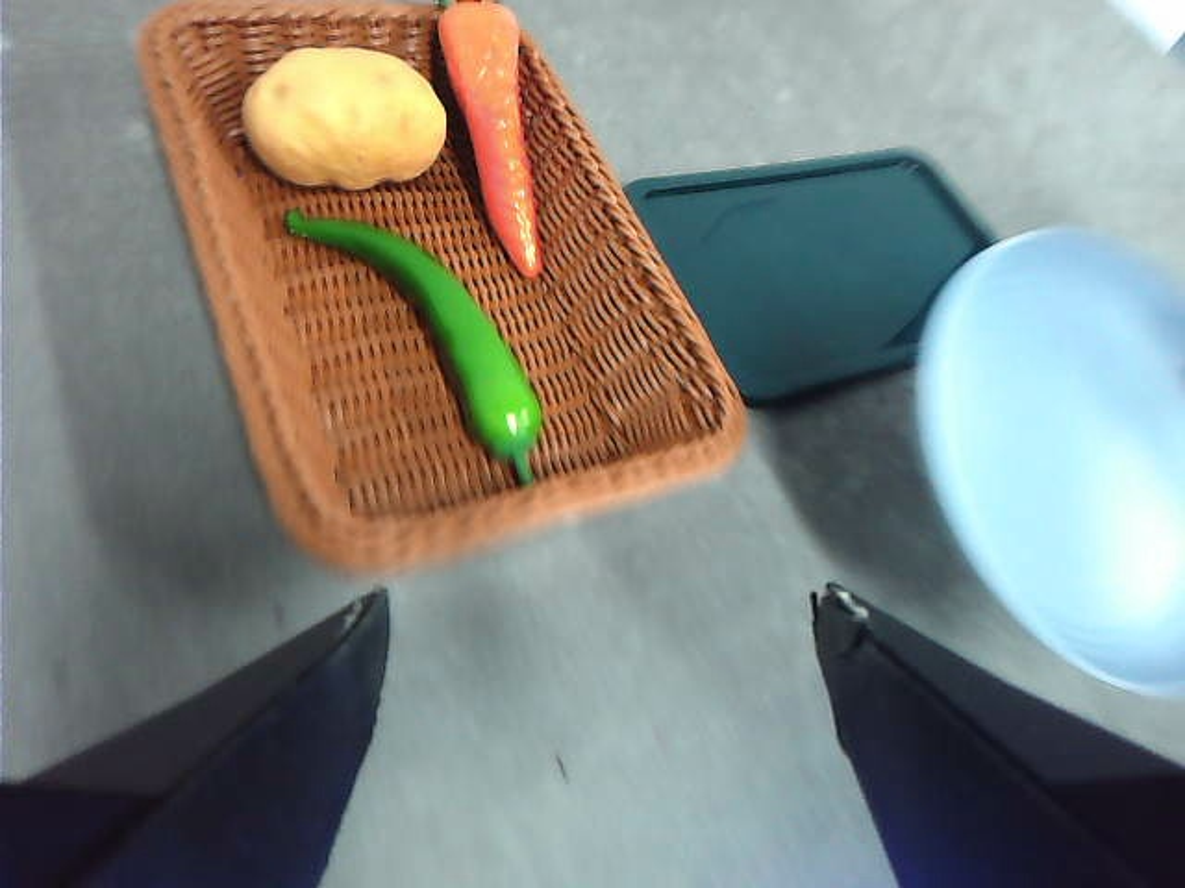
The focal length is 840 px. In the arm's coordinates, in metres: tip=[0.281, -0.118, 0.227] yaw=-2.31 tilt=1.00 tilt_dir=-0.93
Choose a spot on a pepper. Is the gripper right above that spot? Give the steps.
Pepper: pixel (436, 324)
Where the gripper would land: (445, 852)
Offset right in the picture ≈ -0.031 m
Offset up in the picture ≈ 0.205 m
Picture right, in the arm's axes = (cos(yaw), sin(yaw)) = (cos(-2.31), sin(-2.31)) = (-0.674, -0.739)
Picture up, in the arm's axes = (-sin(yaw), cos(yaw)) = (0.739, -0.674)
Move = offset right · picture right + offset up · picture up = -0.031 · (-0.674, -0.739) + 0.205 · (0.739, -0.674) = (0.172, -0.115) m
Target = tip + move = (0.281, -0.118) + (0.172, -0.115) = (0.453, -0.233) m
Length of the move = √(0.172² + (-0.115)²) = 0.207 m
Lined up (within 0.02 m)? 0.207 ≥ 0.02, so no
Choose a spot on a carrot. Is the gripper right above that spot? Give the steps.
Carrot: pixel (495, 121)
Where the gripper would land: (445, 852)
Offset right in the picture ≈ -0.016 m (measured in the arm's xy plane; from this camera angle, the point appears right of the landing spot)
Offset up in the picture ≈ 0.319 m
Picture right, in the arm's axes = (cos(yaw), sin(yaw)) = (cos(-2.31), sin(-2.31)) = (-0.674, -0.739)
Picture up, in the arm's axes = (-sin(yaw), cos(yaw)) = (0.739, -0.674)
Move = offset right · picture right + offset up · picture up = -0.016 · (-0.674, -0.739) + 0.319 · (0.739, -0.674) = (0.247, -0.203) m
Target = tip + move = (0.281, -0.118) + (0.247, -0.203) = (0.528, -0.321) m
Length of the move = √(0.247² + (-0.203)²) = 0.320 m
Lined up (within 0.02 m)? 0.320 ≥ 0.02, so no
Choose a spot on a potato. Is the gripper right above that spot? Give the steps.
Potato: pixel (343, 117)
Where the gripper would land: (445, 852)
Offset right in the picture ≈ -0.084 m
Offset up in the picture ≈ 0.288 m
Picture right, in the arm's axes = (cos(yaw), sin(yaw)) = (cos(-2.31), sin(-2.31)) = (-0.674, -0.739)
Picture up, in the arm's axes = (-sin(yaw), cos(yaw)) = (0.739, -0.674)
Move = offset right · picture right + offset up · picture up = -0.084 · (-0.674, -0.739) + 0.288 · (0.739, -0.674) = (0.269, -0.132) m
Target = tip + move = (0.281, -0.118) + (0.269, -0.132) = (0.550, -0.250) m
Length of the move = √(0.269² + (-0.132)²) = 0.300 m
Lined up (within 0.02 m)? 0.300 ≥ 0.02, so no
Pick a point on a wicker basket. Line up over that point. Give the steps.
Wicker basket: pixel (295, 424)
Where the gripper would land: (445, 852)
Offset right in the picture ≈ -0.075 m
Offset up in the picture ≈ 0.128 m
Picture right, in the arm's axes = (cos(yaw), sin(yaw)) = (cos(-2.31), sin(-2.31)) = (-0.674, -0.739)
Picture up, in the arm's axes = (-sin(yaw), cos(yaw)) = (0.739, -0.674)
Move = offset right · picture right + offset up · picture up = -0.075 · (-0.674, -0.739) + 0.128 · (0.739, -0.674) = (0.145, -0.031) m
Target = tip + move = (0.281, -0.118) + (0.145, -0.031) = (0.426, -0.149) m
Length of the move = √(0.145² + (-0.031)²) = 0.148 m
Lined up before the move (within 0.02 m)? 0.148 ≥ 0.02, so no
